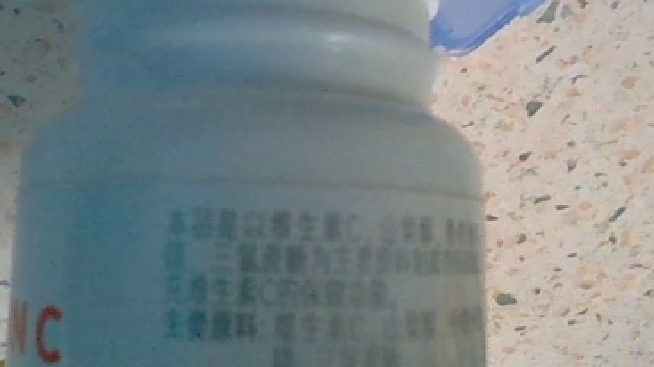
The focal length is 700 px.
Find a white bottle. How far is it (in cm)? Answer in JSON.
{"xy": [246, 357], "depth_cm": 5.5}
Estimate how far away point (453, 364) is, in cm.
6.2
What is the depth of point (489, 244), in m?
0.14
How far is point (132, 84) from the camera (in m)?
0.06
